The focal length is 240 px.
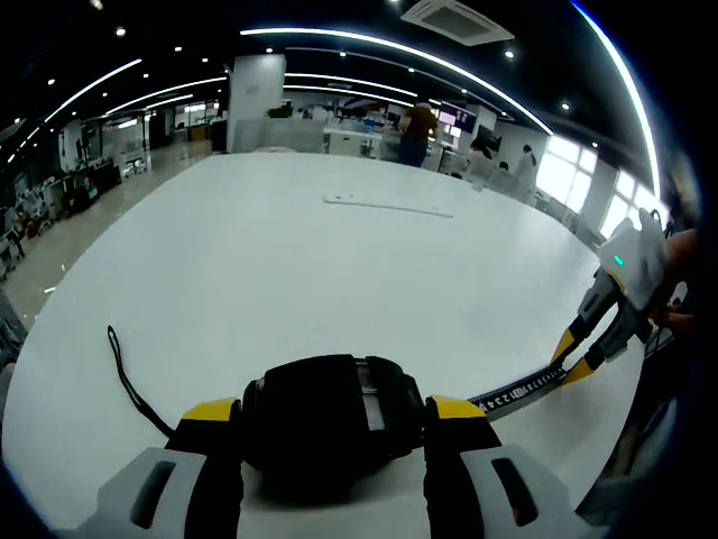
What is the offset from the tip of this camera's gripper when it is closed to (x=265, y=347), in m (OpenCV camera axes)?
(-0.066, -0.009, 0.063)

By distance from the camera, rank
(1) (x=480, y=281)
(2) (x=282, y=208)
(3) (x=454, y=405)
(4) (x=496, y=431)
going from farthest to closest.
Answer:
(2) (x=282, y=208) > (1) (x=480, y=281) > (4) (x=496, y=431) > (3) (x=454, y=405)

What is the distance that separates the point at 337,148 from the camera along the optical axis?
8.901 feet

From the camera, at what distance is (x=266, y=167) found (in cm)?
61.5

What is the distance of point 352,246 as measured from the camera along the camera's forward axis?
31.6 centimetres

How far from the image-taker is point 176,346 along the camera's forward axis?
6.24 inches

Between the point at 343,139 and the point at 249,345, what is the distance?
10.367 feet

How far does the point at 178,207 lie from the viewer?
36.1 cm

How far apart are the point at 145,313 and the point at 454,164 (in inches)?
149.61

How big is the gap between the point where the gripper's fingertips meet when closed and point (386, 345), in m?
0.09

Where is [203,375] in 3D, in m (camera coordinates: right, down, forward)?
(-0.105, 0.067, 0.147)

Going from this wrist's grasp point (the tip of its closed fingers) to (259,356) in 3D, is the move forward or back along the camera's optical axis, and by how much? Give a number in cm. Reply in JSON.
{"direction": "forward", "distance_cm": 5.5}

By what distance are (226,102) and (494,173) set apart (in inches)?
226.27

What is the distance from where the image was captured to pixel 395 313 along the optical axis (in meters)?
0.23

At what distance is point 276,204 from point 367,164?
0.57 meters

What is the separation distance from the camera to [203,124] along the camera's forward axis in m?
3.92

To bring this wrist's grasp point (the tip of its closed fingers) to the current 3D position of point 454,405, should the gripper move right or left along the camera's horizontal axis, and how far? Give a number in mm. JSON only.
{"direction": "right", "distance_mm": 45}

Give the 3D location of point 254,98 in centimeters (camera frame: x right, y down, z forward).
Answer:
(-205.3, -427.1, 389.2)

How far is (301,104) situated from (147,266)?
6.29 metres

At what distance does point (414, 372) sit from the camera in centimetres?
17.9

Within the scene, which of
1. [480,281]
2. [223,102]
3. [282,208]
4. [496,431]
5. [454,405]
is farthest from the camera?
[223,102]

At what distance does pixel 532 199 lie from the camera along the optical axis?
3.04 m

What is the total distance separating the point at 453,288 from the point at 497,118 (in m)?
7.41

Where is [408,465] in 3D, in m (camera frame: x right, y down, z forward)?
(0.043, 0.118, 0.120)

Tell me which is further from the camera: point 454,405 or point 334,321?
point 334,321

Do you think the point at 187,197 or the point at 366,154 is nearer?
the point at 187,197

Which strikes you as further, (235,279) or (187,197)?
(187,197)
